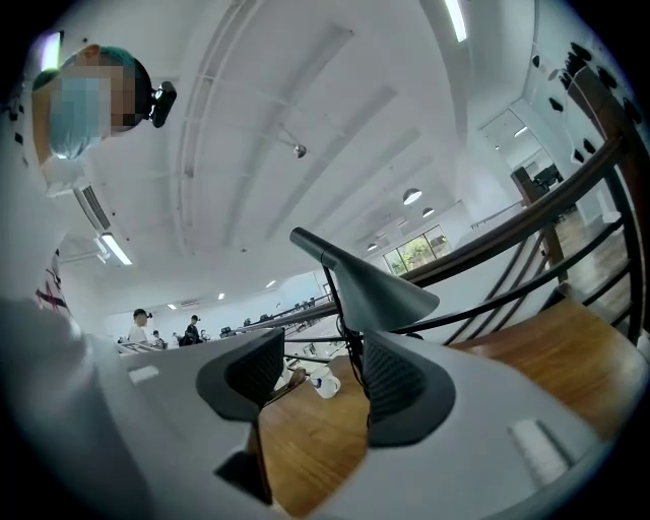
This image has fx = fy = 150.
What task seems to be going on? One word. Grasping
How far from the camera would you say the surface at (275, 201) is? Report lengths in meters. 3.73 meters
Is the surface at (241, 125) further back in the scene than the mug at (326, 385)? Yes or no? yes
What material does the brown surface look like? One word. Wood
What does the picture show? A fisheye view past two black gripper fingers shows a white mug on a wooden surface, with a grey cone-shaped object, dark curved rails and people in a large white room.
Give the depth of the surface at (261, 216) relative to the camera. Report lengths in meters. 4.00 meters
